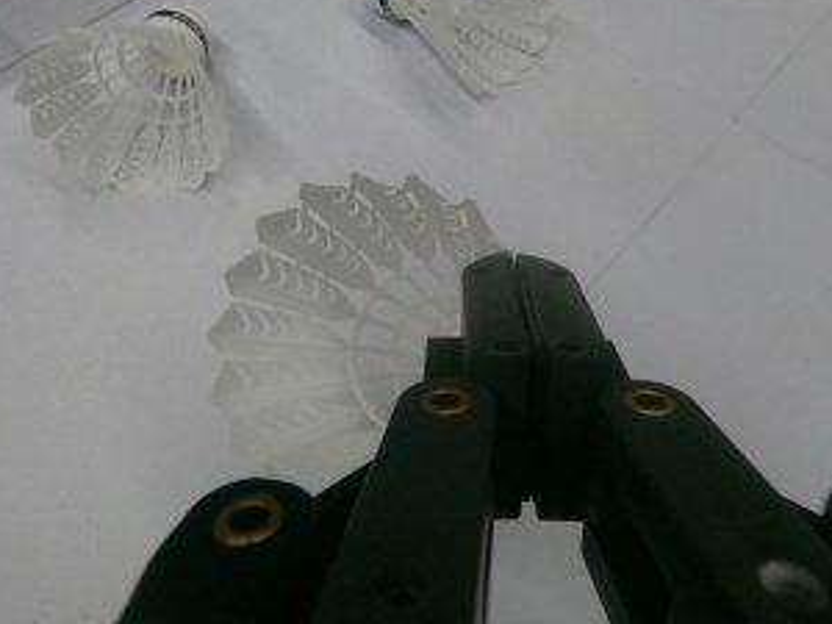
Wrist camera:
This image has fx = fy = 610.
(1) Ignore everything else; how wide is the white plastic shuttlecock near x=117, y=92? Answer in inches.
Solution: 2.5 in or so.
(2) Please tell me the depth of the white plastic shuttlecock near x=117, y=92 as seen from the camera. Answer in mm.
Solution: It's about 228 mm away.
